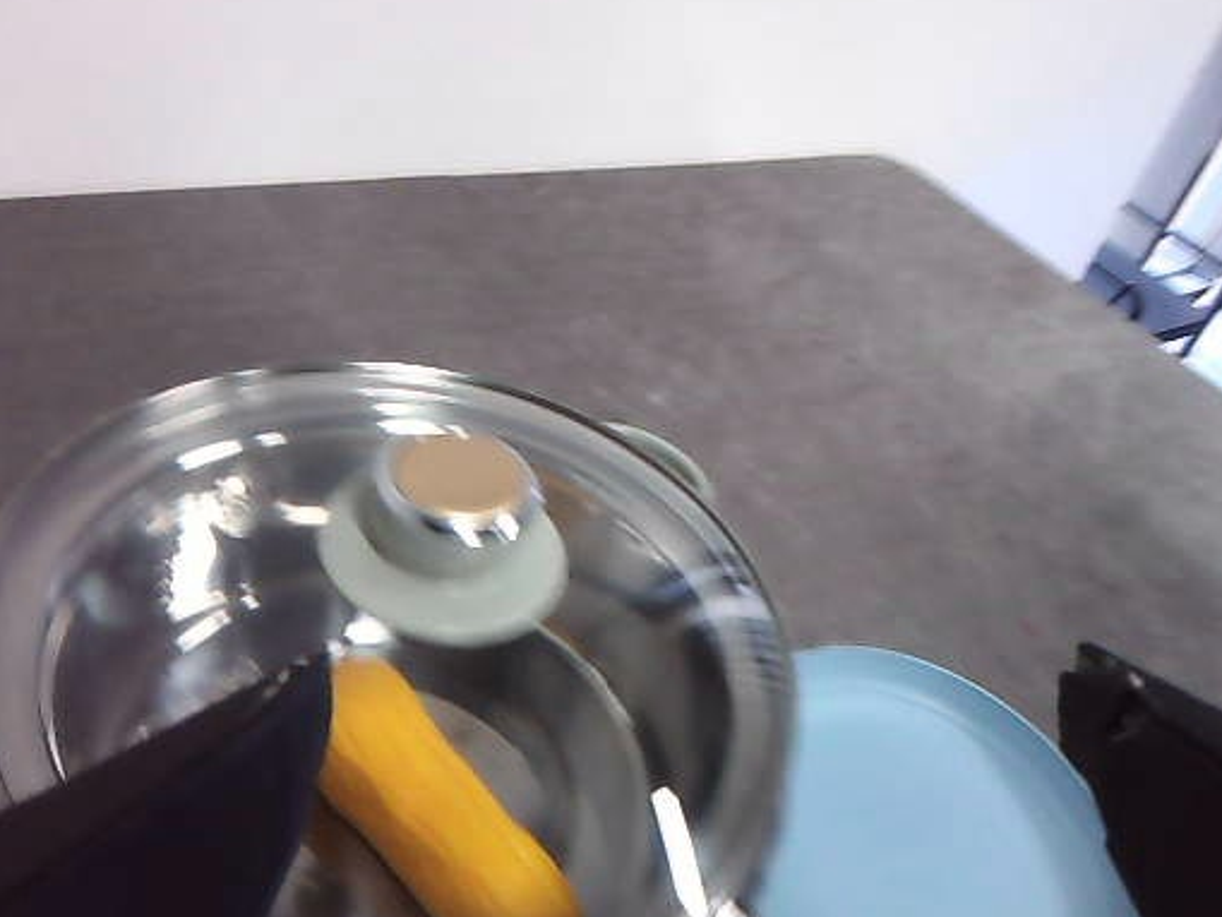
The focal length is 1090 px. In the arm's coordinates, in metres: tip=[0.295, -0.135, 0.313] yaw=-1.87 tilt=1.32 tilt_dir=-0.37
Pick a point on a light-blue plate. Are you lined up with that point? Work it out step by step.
Light-blue plate: at (942, 896)
Where the gripper would land if lowered vertically: below the image
Offset right in the image: about 0.189 m
Offset up in the image: about 0.185 m
Image right, in the arm's axes = (cos(yaw), sin(yaw)) = (cos(-1.87), sin(-1.87)) = (-0.295, -0.956)
Image up, in the arm's axes = (-sin(yaw), cos(yaw)) = (0.956, -0.295)
Move = offset right * image right + offset up * image up = 0.189 * (-0.295, -0.956) + 0.185 * (0.956, -0.295) = (0.121, -0.235) m
New position = tip + move = (0.295, -0.135) + (0.121, -0.235) = (0.416, -0.370) m
Length of the move = sqrt(0.121^2 + (-0.235)^2) = 0.264 m
Lined up (within 0.02 m)? 0.264 >= 0.02, so no
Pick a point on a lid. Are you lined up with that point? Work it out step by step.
Lid: at (430, 522)
Where the gripper would land if lowered vertically: below the image
Offset right in the image: about -0.047 m
Offset up in the image: about 0.140 m
Image right, in the arm's axes = (cos(yaw), sin(yaw)) = (cos(-1.87), sin(-1.87)) = (-0.295, -0.956)
Image up, in the arm's axes = (-sin(yaw), cos(yaw)) = (0.956, -0.295)
Move = offset right * image right + offset up * image up = -0.047 * (-0.295, -0.956) + 0.140 * (0.956, -0.295) = (0.148, 0.004) m
New position = tip + move = (0.295, -0.135) + (0.148, 0.004) = (0.443, -0.131) m
Length of the move = sqrt(0.148^2 + 0.004^2) = 0.148 m
Lined up (within 0.02 m)? 0.148 >= 0.02, so no
